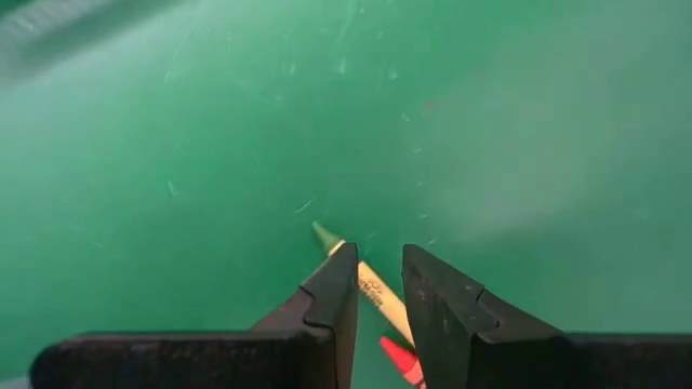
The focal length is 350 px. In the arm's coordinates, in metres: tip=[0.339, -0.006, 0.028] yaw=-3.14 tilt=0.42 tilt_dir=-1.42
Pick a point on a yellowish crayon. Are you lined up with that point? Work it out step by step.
Yellowish crayon: at (372, 291)
Where the gripper would land: (379, 249)
Offset right in the picture ≈ -0.003 m
Offset up in the picture ≈ -0.015 m
Picture right, in the arm's axes = (cos(yaw), sin(yaw)) = (cos(-3.14), sin(-3.14)) = (-1.000, -0.002)
Picture up, in the arm's axes = (-sin(yaw), cos(yaw)) = (0.002, -1.000)
Move = offset right × picture right + offset up × picture up = -0.003 × (-1.000, -0.002) + (-0.015) × (0.002, -1.000) = (0.003, 0.015) m
Target = tip + move = (0.339, -0.006) + (0.003, 0.015) = (0.342, 0.009) m
Length of the move = √(0.003² + 0.015²) = 0.015 m
Lined up (within 0.02 m)? 0.015 < 0.02, so yes
